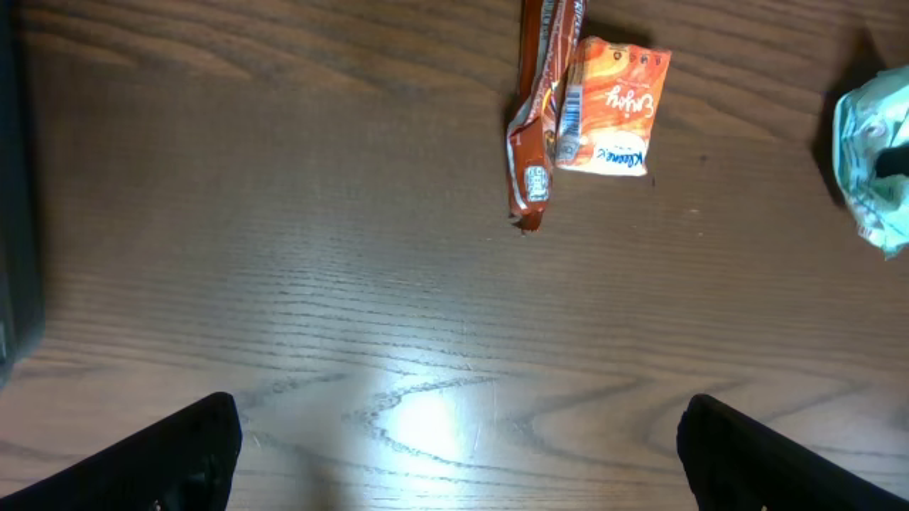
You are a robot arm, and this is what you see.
lateral gap to the long orange-brown snack wrapper @ 550,41 ... Right by 5 centimetres
the packet @ 617,75 distance from fingertips ... 23 centimetres
